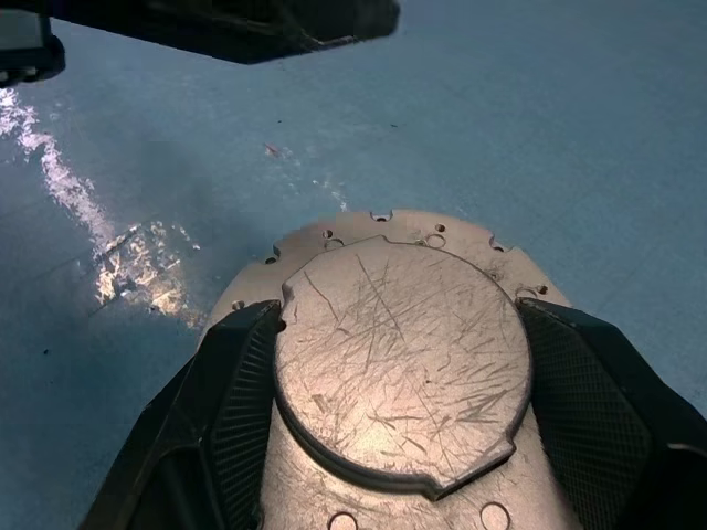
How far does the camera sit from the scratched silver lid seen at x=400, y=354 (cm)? Roughly 9.1 centimeters
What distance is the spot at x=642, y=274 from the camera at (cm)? Roughly 18.8 centimeters
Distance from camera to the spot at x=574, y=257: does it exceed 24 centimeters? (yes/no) No
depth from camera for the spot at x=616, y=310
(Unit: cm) Roughly 17.8 centimeters
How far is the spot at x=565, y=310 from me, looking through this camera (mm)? Roughly 91 millimeters
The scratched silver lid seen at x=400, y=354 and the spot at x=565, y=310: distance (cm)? Roughly 3.6 centimeters
